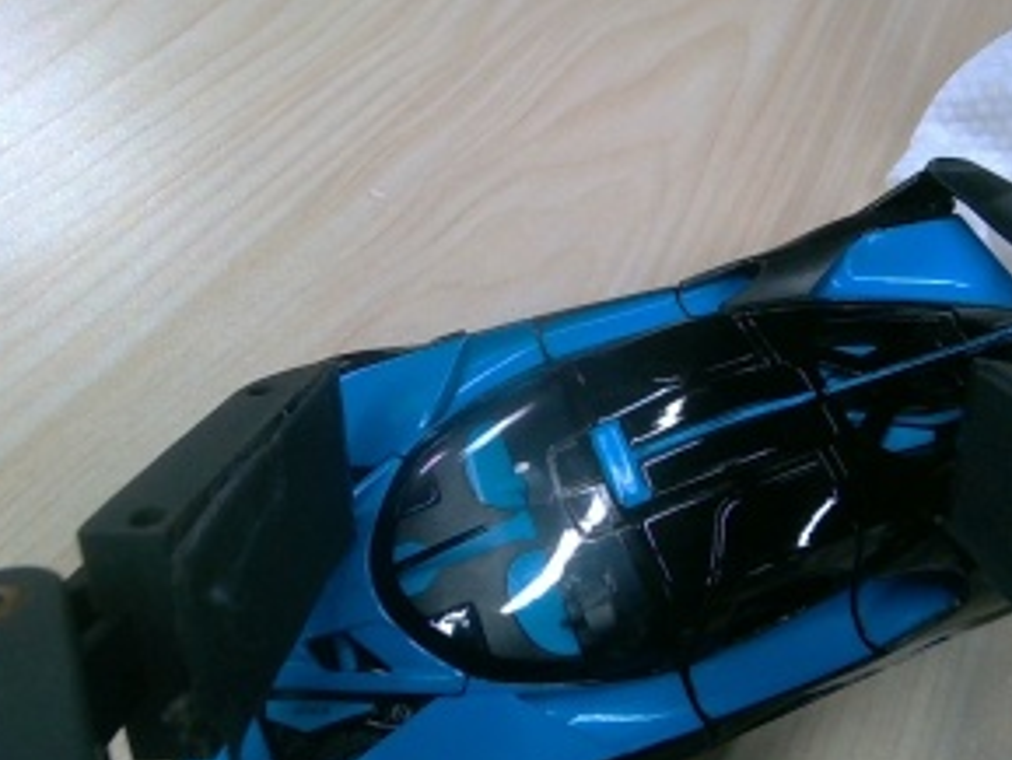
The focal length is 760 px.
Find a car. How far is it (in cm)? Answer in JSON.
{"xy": [653, 551], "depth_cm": 8.1}
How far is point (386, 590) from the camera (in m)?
0.082
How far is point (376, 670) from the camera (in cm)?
7.9
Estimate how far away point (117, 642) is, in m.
0.061
